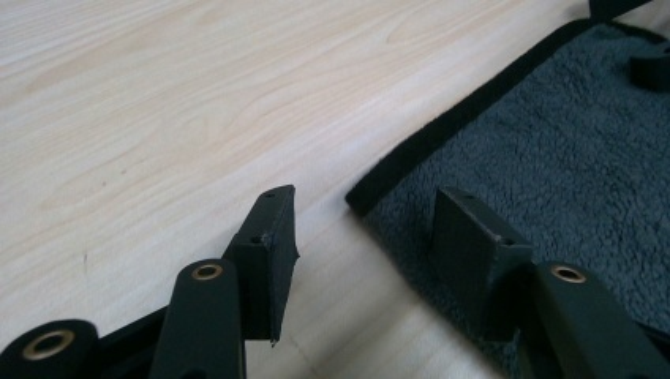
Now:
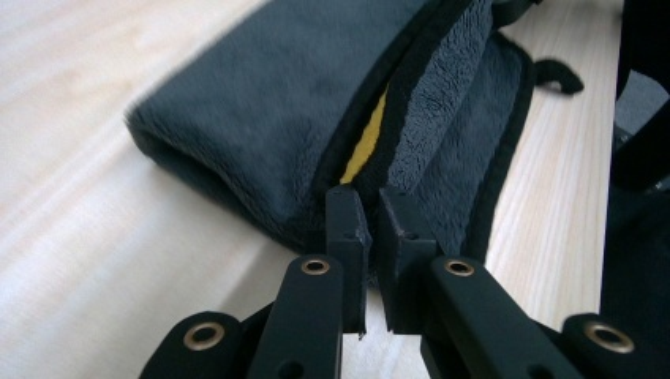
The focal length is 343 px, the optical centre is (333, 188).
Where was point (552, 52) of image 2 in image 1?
out of view
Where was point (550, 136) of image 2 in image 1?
out of view
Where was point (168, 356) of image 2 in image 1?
on the gripper
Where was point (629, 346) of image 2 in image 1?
on the gripper
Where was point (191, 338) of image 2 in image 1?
on the gripper
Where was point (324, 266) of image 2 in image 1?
on the gripper
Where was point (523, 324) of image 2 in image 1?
on the gripper
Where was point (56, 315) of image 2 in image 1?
out of view
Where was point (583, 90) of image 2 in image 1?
out of view
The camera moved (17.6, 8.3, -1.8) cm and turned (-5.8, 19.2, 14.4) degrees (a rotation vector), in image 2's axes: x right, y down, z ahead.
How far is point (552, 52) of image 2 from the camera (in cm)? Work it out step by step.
Same point in image 1: out of view, so can't triangulate
Depth ~ 24.6 cm
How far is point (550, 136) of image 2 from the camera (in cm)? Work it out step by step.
Same point in image 1: out of view, so can't triangulate
Depth ~ 20.3 cm
